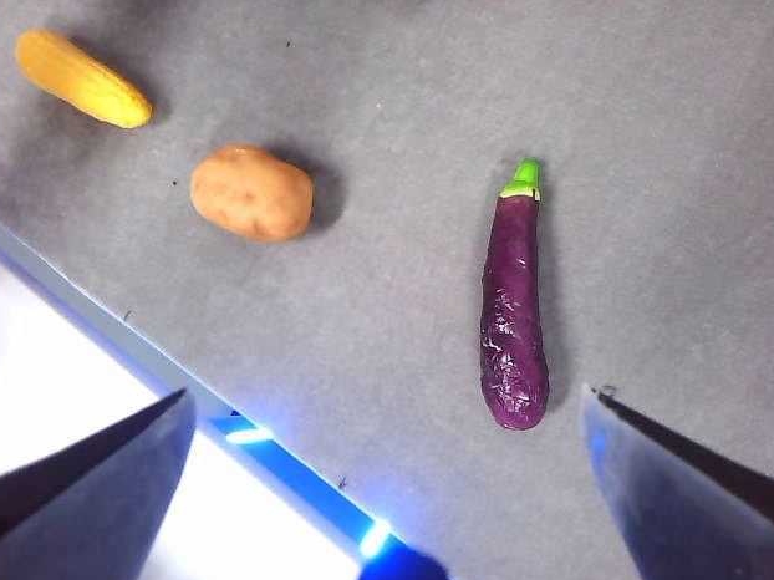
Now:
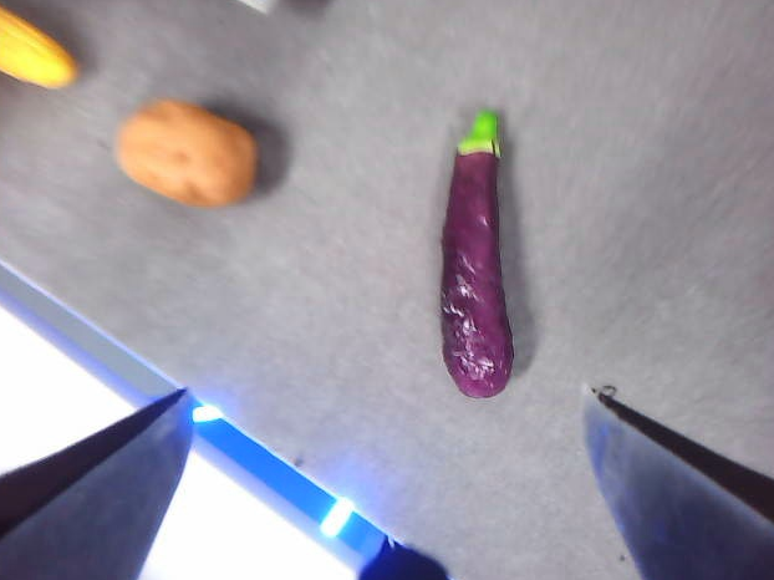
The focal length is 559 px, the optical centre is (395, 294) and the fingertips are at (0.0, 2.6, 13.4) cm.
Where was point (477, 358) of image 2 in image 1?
[513, 392]
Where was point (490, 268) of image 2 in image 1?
[528, 306]
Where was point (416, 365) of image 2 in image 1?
[456, 396]
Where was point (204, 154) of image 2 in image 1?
[268, 195]
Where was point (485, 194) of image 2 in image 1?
[525, 237]
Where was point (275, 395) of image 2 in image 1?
[323, 419]
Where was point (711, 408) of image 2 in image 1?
[741, 450]
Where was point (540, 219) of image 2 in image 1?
[578, 262]
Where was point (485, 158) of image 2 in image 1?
[526, 202]
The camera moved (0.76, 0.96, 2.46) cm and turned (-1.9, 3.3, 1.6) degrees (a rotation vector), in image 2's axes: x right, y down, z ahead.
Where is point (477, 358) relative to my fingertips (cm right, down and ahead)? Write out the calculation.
In image 1: (513, 392)
Lens distortion: small
Corrected for the turn = (513, 392) rotated by (1.9, -3.3, -1.6) degrees = (482, 369)
Parallax in y = 369 - 358 = 11 px
Pixels from centre = 369 - 294 = 75 px
Depth = (focal length · move down - pixels from centre · move ahead) / parallax = (559 · 0.96 - 75 · 2.46) / 11 = (536.64 - 184.5) / 11 = 352.14 / 11 = 32.0 cm
Right of the camera = (x - centre x) · depth / focal length = (477 - 395) · 32.0 / 559 = 4.7 cm
Down from the camera = (y - centre y) · depth / focal length = (358 - 294) · 32.0 / 559 = 3.7 cm
From the fingertips = (right, down, depth) - fingertips = (4.7, 3.7, 32.0) - (0.0, 2.6, 13.4) = (4.7, 1.1, 18.6) cm
Between the fingers? no
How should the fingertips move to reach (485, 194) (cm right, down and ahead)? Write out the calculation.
In image 1: (525, 237)
Lens distortion: small
Corrected for the turn = (525, 237) rotated by (1.9, -3.3, -1.6) degrees = (490, 216)
Parallax in y = 216 - 194 = 22 px
Pixels from centre = 216 - 294 = -78 px
Depth = (focal length · move down - pixels from centre · move ahead) / parallax = (559 · 0.96 - (-78) · 2.46) / 22 = (536.64 - (-191.88)) / 22 = 728.52 / 22 = 33.1 cm
Right of the camera = (x - centre x) · depth / focal length = (485 - 395) · 33.1 / 559 = 5.3 cm
Down from the camera = (y - centre y) · depth / focal length = (194 - 294) · 33.1 / 559 = -5.9 cm
From the fingertips = (right, down, depth) - fingertips = (5.3, -5.9, 33.1) - (0.0, 2.6, 13.4) = (5.3, -8.5, 19.7) cm
Between the fingers? no
